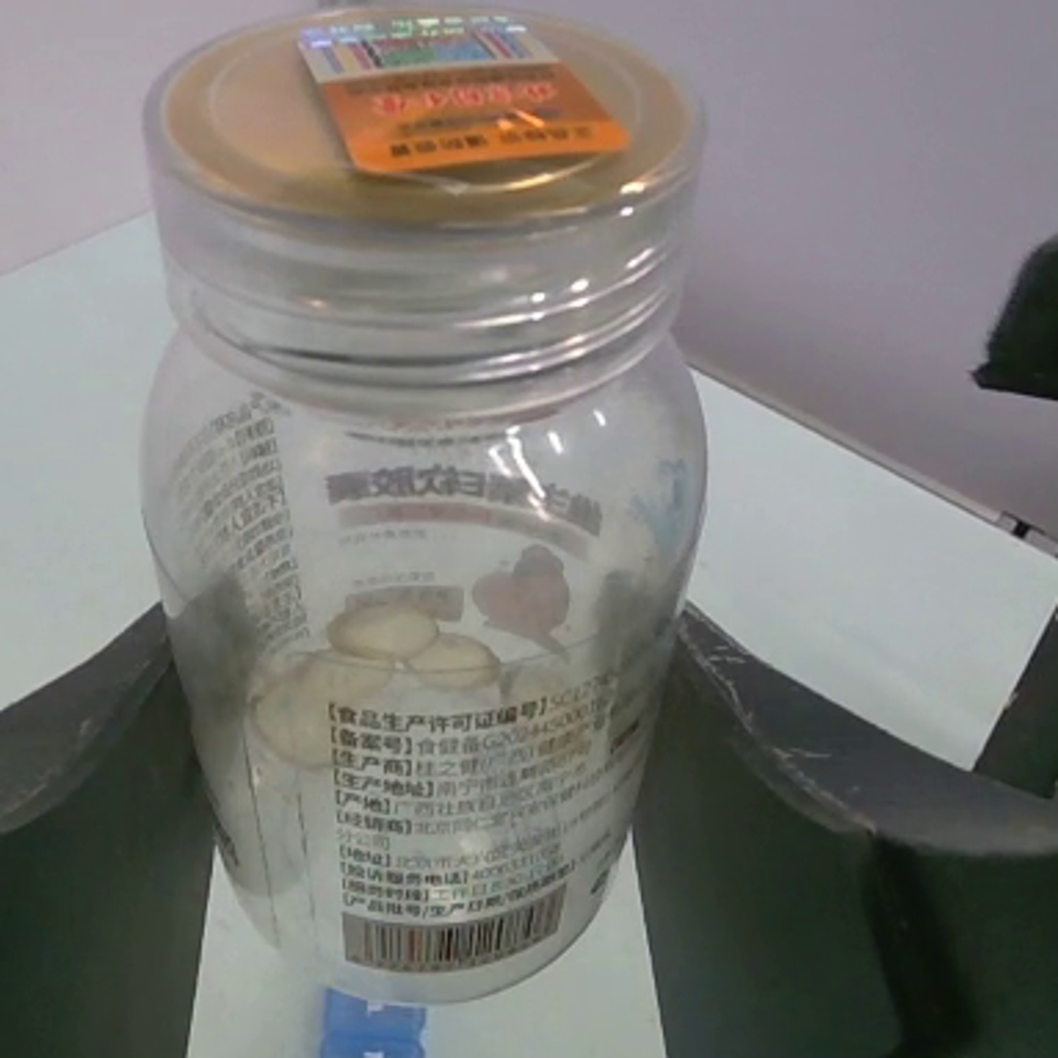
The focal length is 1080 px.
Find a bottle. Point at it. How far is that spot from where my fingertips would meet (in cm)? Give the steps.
Where the fingertips would meet: at (429, 596), depth ≈ 14.9 cm
Bottle: at (424, 424), depth ≈ 7.9 cm
Forward = object depth − fingertip depth = 7.9 − 14.9 = -7.0 cm
Right of the fingertips ≈ 0.0 cm
Down from the fingertips ≈ -2.1 cm
Total distance = √(forward² + right² + down²) = √((-7.0)² + 0.0² + (-2.1)²) = 7.3 cm
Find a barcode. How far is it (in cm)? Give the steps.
Pixel: (412, 948)
Opposite edges: (345, 949), (559, 922)
Apparent span = √((559 − 345)² + (949 − 922)²) = 216 px
Actual span ≈ 2.3 cm
Depth = focal length × actual span / apparent span = 1080 × 2.3 / 216 = 11.5 cm
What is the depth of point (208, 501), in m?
0.090
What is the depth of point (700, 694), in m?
0.112
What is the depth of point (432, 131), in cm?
7.8
